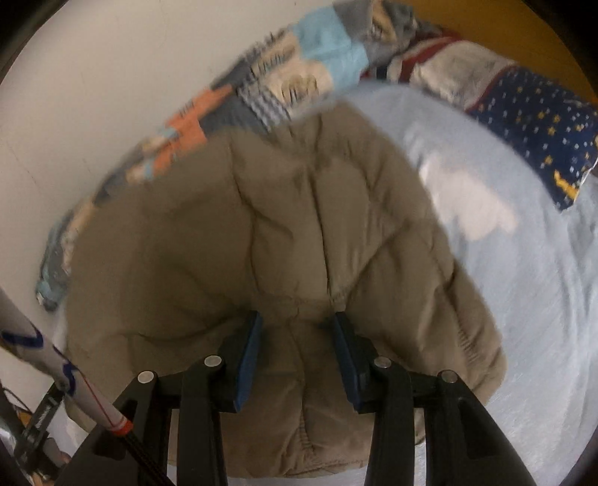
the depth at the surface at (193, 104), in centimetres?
47.8

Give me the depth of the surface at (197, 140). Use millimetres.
414

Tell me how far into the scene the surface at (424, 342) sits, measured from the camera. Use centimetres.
9.4

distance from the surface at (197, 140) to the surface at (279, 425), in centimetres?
50.7

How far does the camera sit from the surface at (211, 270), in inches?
5.4

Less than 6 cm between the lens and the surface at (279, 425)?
nope

